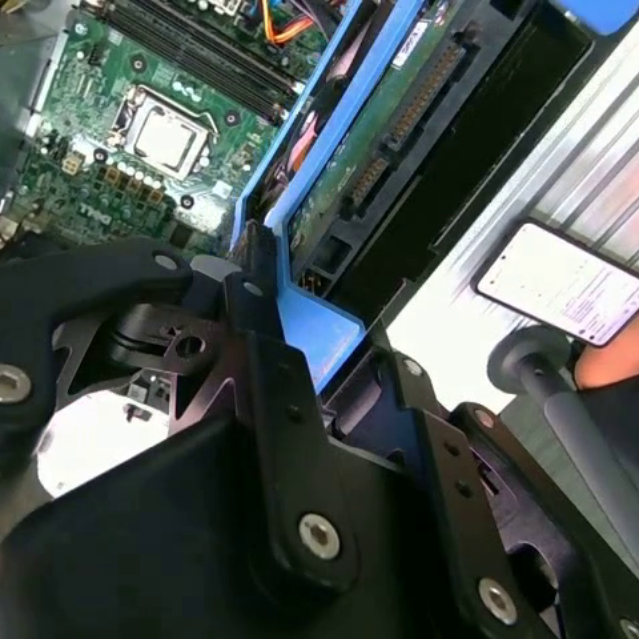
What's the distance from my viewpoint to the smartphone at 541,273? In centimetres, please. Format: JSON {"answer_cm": 46.5}
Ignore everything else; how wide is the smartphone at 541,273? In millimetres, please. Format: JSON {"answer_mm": 77}
